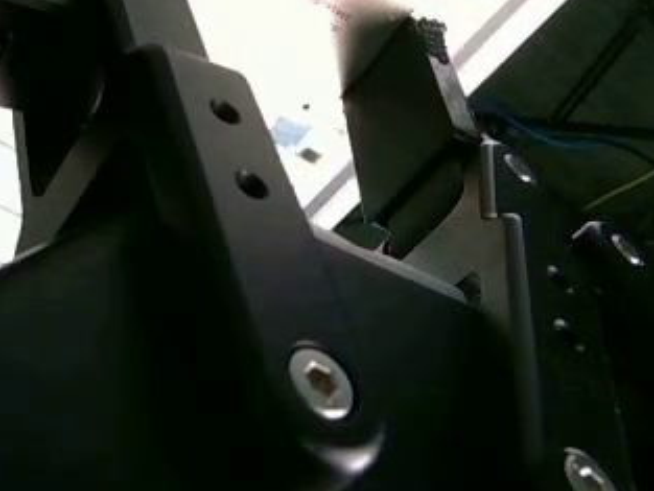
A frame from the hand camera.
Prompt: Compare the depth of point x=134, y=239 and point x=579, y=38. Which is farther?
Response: That's point x=579, y=38.

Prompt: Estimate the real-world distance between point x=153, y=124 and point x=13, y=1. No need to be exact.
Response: I get 3 centimeters.

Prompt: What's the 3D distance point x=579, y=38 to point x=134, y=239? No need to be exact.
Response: They're about 139 centimeters apart.

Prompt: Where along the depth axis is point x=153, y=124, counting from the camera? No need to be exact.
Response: It's roughly 9 centimeters from the lens.

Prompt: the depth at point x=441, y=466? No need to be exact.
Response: Roughly 8 centimeters.

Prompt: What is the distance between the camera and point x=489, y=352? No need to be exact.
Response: Approximately 10 centimeters.

